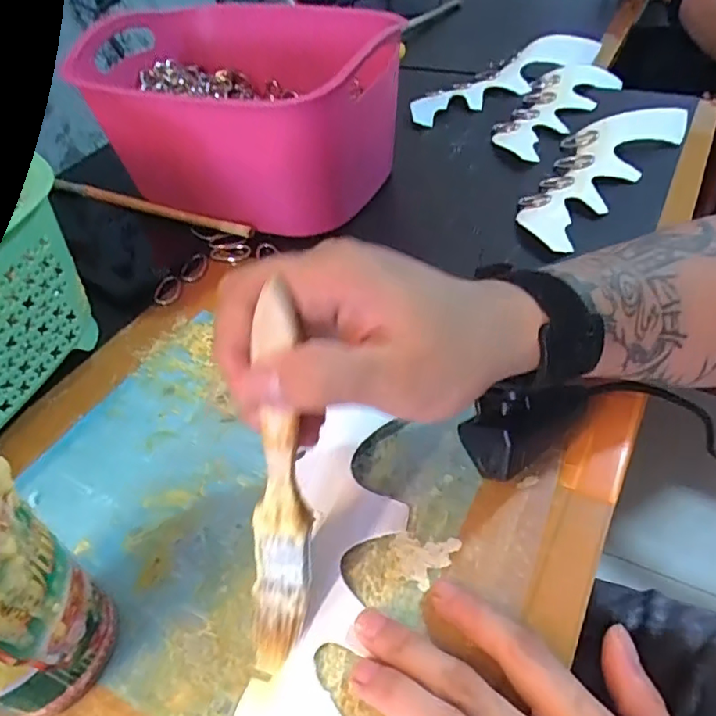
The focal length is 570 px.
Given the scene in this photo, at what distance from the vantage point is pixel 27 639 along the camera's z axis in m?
0.213

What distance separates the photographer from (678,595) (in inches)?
39.47

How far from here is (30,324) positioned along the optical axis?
35.1 cm

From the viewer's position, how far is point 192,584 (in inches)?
11.19

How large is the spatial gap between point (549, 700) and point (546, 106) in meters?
0.576

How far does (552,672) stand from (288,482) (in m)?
0.128

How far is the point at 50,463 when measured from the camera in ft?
1.125

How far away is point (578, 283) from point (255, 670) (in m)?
0.225

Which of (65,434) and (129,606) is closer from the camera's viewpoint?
(129,606)

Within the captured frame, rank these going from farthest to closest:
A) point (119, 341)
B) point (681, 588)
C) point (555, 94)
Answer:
1. point (681, 588)
2. point (555, 94)
3. point (119, 341)

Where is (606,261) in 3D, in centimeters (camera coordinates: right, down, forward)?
(12.3, -4.8, 28.2)

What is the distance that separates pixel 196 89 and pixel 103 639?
18.75 inches

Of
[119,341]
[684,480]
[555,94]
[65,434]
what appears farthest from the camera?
[684,480]

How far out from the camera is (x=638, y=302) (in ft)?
0.906

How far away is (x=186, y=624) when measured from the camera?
27.0cm

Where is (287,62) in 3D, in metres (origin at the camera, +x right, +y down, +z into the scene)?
(-0.069, -0.286, 0.552)

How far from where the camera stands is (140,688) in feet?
0.831

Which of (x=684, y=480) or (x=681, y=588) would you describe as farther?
(x=684, y=480)

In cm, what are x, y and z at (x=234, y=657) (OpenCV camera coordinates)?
(-5.6, 13.6, 25.8)

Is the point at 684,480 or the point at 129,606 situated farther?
the point at 684,480

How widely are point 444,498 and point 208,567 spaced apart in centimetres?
12.7

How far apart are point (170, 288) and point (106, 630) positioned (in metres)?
0.269

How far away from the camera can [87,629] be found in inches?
9.67
